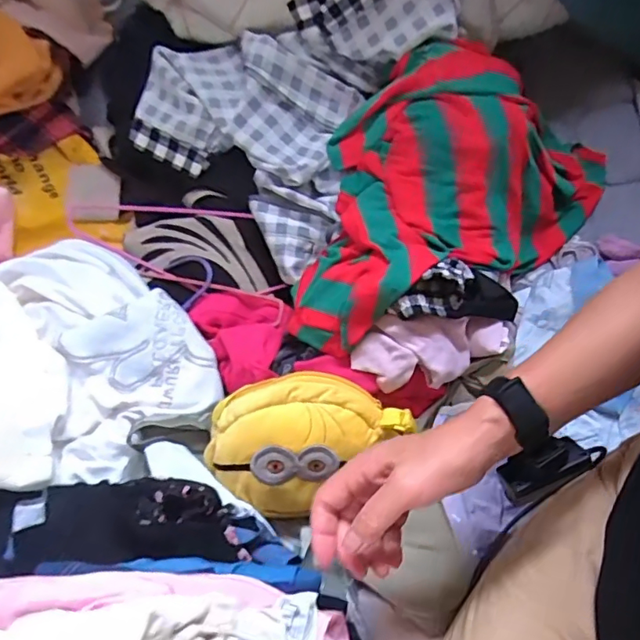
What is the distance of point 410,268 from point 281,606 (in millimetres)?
331

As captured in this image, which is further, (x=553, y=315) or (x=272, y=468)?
(x=553, y=315)

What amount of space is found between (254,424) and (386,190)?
0.29 metres

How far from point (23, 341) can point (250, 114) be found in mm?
352

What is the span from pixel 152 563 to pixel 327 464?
0.587 feet

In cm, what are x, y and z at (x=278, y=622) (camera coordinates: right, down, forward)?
(-3.0, 22.5, 36.3)

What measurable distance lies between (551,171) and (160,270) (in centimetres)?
48.4

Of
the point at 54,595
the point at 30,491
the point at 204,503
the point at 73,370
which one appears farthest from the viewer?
the point at 73,370

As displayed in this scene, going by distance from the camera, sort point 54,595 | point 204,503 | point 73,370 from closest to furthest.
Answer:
1. point 54,595
2. point 204,503
3. point 73,370

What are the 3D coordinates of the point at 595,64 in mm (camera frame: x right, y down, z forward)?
(389, -348, 743)

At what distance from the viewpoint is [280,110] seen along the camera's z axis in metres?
0.65

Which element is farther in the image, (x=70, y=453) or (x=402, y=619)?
(x=70, y=453)

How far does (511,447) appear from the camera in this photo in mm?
369

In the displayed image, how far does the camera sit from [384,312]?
537 mm

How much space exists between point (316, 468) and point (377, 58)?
479 mm

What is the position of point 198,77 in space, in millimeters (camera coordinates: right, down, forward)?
(-135, -275, 680)

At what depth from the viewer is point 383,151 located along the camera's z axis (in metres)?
0.60

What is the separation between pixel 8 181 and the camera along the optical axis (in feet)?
2.40

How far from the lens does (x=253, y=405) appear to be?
1.641 ft

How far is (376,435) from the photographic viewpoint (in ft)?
1.66

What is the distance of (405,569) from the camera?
0.51 meters

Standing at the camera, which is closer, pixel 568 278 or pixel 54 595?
pixel 54 595

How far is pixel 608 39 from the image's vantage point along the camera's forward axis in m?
0.70
